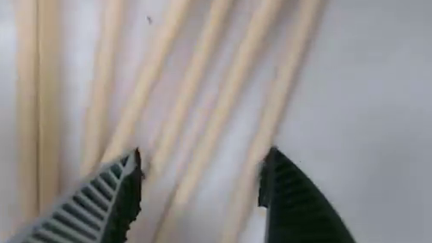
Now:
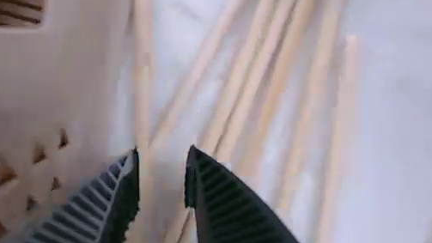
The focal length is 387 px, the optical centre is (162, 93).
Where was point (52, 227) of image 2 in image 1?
on the gripper
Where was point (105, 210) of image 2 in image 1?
on the gripper
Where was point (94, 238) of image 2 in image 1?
on the gripper
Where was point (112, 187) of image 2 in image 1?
on the gripper
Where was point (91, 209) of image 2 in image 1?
on the gripper
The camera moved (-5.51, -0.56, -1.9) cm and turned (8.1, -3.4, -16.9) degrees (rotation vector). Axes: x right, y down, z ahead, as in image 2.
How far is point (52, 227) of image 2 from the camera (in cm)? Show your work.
Same point in image 1: it moves with the camera, so can't triangulate
Estimated depth ≈ 9.4 cm
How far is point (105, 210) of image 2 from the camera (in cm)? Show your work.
Same point in image 1: it moves with the camera, so can't triangulate
Estimated depth ≈ 10.1 cm
